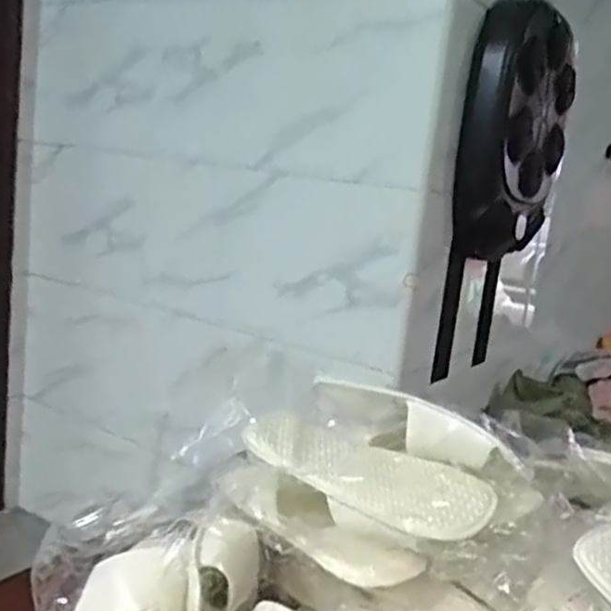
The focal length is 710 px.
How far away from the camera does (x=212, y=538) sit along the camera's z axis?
2.012 feet

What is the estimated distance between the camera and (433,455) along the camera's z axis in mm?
636

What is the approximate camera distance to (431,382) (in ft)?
5.482

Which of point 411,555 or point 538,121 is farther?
point 538,121

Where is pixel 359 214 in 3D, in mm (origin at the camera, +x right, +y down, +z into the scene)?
(118, -198, 1540)

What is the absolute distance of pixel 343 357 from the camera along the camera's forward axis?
1.682 meters

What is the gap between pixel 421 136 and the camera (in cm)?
149.4

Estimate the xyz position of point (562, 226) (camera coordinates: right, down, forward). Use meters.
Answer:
(0.998, -0.309, 2.750)

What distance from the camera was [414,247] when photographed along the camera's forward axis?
1500 mm

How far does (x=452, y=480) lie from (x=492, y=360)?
1385mm

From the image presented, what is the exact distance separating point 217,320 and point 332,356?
0.395 m

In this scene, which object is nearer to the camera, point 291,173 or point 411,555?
point 411,555

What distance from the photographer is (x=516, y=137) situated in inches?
61.03

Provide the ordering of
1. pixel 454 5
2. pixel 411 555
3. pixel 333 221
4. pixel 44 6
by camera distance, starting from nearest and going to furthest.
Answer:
pixel 411 555 < pixel 454 5 < pixel 333 221 < pixel 44 6

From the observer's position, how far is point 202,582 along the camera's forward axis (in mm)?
565

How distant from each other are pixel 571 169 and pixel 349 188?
1.398 metres

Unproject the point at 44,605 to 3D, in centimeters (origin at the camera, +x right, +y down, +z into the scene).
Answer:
(-21.8, 25.0, 59.9)

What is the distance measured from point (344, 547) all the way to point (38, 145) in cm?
183.9

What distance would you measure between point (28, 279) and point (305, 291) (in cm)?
95.5

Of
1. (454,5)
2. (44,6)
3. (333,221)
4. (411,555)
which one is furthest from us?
(44,6)

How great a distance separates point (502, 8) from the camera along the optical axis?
1.481 metres

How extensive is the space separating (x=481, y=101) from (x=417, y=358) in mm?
581

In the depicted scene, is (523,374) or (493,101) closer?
(493,101)
